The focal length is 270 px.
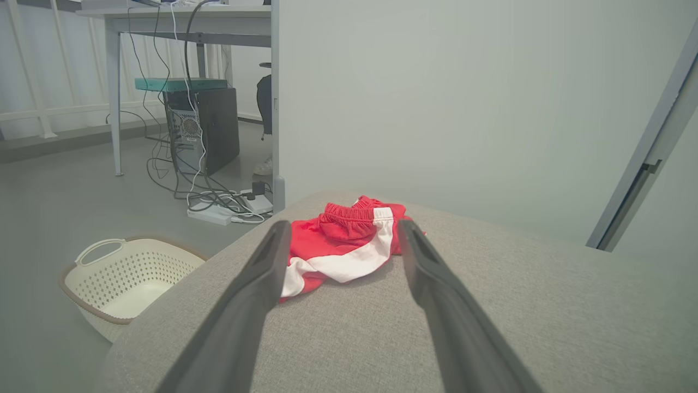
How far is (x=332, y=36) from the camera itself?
726 mm

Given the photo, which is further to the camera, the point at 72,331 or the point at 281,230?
the point at 72,331

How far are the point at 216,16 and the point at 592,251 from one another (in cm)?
115.7

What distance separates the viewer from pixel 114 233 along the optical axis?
3.365 ft

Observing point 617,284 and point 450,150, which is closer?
point 617,284

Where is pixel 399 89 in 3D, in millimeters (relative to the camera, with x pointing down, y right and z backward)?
(-325, 136, -718)

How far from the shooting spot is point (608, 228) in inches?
26.44

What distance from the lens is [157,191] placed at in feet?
4.539

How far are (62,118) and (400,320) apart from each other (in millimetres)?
2573

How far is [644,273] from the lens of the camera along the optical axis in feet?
1.225

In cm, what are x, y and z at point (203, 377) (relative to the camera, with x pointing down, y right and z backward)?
(3.4, -2.9, -5.3)

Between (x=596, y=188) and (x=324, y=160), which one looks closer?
(x=596, y=188)

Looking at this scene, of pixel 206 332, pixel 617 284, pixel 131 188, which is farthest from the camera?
pixel 131 188

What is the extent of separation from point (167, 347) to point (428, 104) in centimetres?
72.6

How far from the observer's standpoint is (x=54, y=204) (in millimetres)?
1164

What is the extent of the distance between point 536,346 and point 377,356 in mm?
151

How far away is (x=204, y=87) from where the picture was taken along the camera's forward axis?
142.6 centimetres

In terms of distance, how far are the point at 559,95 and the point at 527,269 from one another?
49.5cm

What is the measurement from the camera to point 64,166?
1.557 metres

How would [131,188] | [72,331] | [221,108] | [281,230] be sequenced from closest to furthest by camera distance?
1. [281,230]
2. [72,331]
3. [131,188]
4. [221,108]

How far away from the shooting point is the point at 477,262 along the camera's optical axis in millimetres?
353

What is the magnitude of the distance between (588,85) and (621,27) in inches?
4.81

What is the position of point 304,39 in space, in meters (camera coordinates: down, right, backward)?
(-0.486, -0.130, -0.755)
